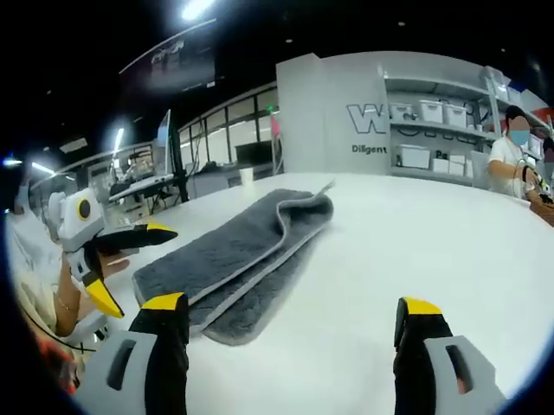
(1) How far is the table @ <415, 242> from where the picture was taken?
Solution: 0.248 m.
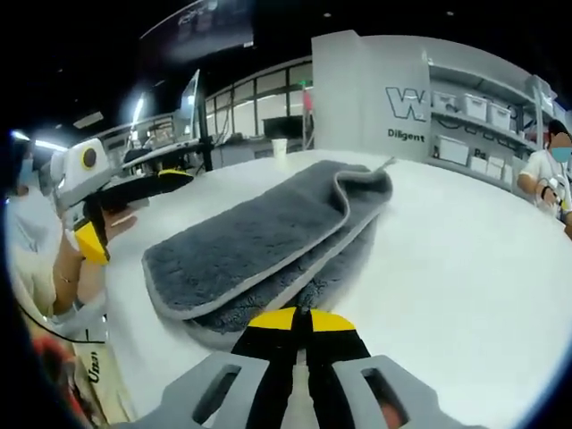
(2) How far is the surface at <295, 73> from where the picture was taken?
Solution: 2.915 m.
